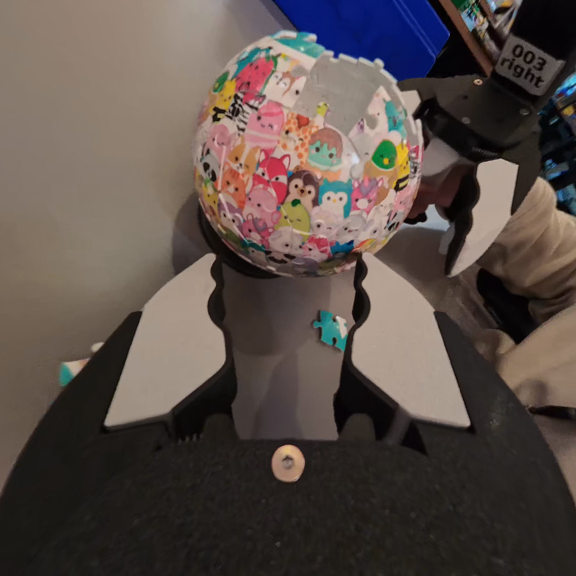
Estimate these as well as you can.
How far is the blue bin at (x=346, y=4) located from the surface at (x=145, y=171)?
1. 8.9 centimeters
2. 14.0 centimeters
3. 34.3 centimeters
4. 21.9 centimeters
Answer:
3
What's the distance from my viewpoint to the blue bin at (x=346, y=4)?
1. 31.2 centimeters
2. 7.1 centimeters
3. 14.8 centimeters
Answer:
1
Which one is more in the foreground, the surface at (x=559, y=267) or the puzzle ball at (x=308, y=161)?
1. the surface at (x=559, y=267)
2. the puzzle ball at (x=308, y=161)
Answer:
2
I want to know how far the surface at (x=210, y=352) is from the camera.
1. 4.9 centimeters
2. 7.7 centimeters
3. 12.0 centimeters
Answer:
2
